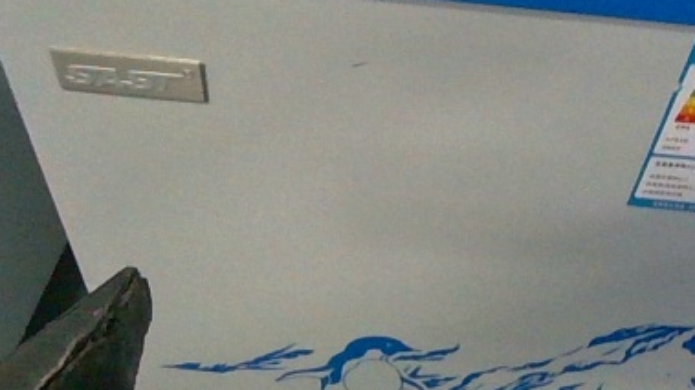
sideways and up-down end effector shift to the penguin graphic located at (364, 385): Left by 15 millimetres / down by 328 millimetres
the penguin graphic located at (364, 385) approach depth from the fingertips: 280 millimetres
